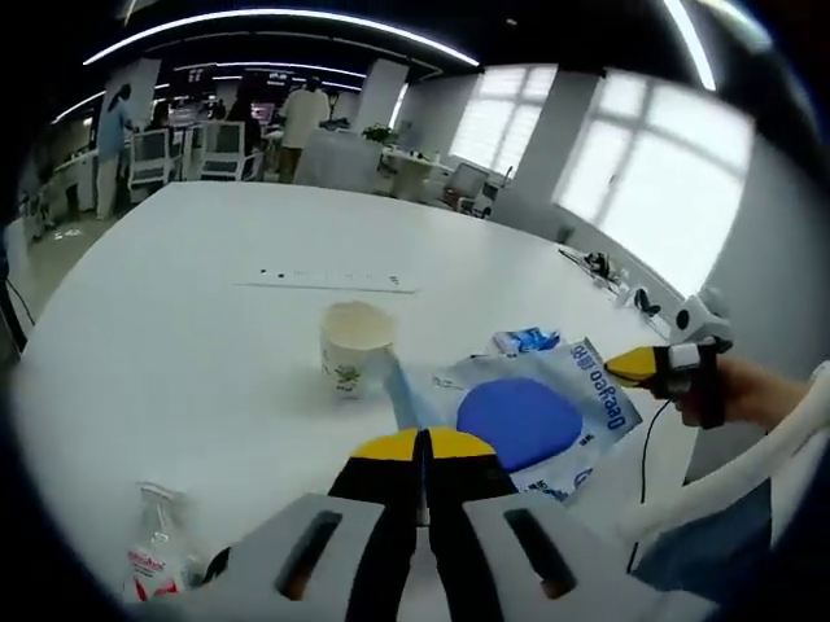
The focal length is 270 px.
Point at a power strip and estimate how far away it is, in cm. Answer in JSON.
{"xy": [266, 277], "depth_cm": 37.0}
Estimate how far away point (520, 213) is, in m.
1.50
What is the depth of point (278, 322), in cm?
31.1
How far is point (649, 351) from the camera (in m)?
0.18
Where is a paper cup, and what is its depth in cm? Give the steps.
Pixel: (355, 331)
Endpoints: (320, 349), (389, 349)
Span in pixels = 389 - 320 = 69 px
True span ≈ 6.1 cm
Distance from the camera = focal length * true span / span in pixels = 270 * 6.1 / 69 = 23.9 cm
